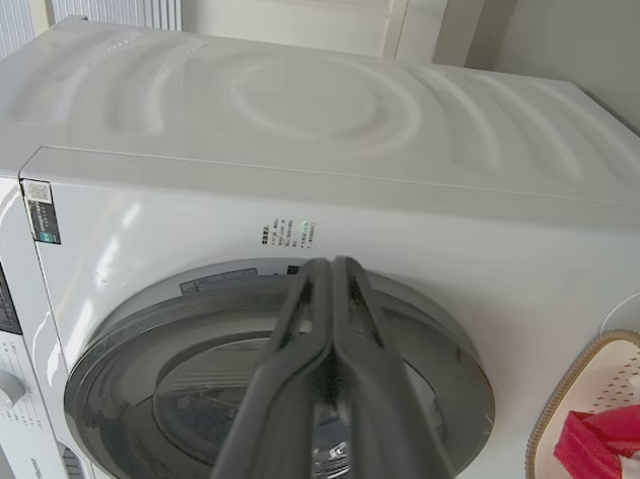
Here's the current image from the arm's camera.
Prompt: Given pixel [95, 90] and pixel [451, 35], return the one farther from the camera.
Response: Pixel [451, 35] is deeper.

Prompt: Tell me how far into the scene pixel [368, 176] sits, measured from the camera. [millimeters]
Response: Depth: 509 millimeters.

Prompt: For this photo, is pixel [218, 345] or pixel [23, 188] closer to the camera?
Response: Pixel [23, 188].

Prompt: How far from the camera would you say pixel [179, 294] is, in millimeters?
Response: It's 485 millimeters away.

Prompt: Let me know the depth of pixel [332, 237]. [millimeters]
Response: 459 millimeters, roughly.

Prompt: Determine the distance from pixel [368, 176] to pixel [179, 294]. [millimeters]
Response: About 222 millimeters, straight-line.

